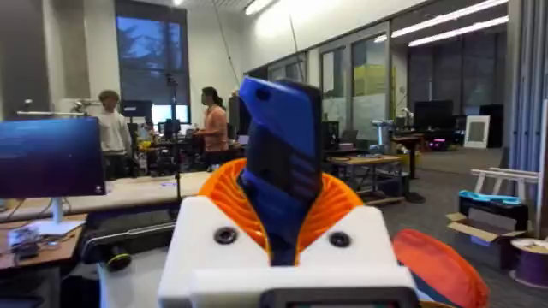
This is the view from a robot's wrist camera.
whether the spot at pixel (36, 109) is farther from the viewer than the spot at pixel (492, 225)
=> yes
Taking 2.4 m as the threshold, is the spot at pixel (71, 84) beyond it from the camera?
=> yes
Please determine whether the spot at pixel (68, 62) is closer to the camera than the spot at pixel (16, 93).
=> no
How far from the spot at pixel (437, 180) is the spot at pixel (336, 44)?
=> 3.44 m
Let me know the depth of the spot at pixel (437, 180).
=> 6.42 m
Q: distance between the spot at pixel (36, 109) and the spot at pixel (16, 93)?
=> 0.38 m
